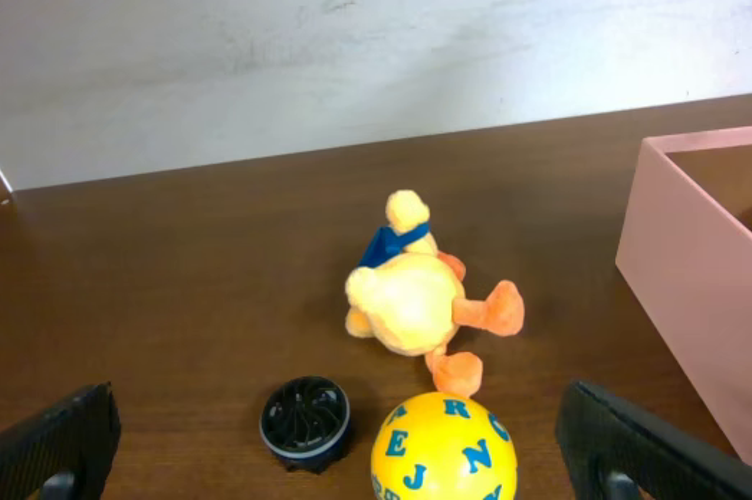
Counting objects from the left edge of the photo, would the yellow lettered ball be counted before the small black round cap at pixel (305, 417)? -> no
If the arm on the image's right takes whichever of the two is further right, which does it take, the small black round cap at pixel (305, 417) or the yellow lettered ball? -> the yellow lettered ball
